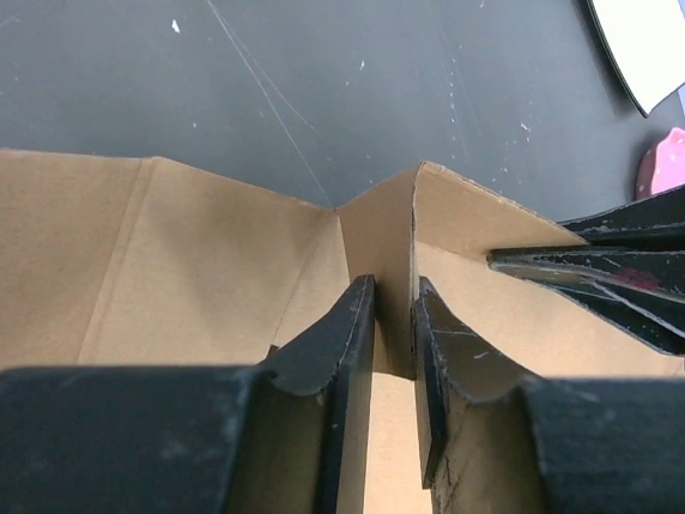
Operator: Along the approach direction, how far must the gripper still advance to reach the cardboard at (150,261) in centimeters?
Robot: 4.2 cm.
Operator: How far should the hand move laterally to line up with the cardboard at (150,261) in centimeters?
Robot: Left 11.1 cm.
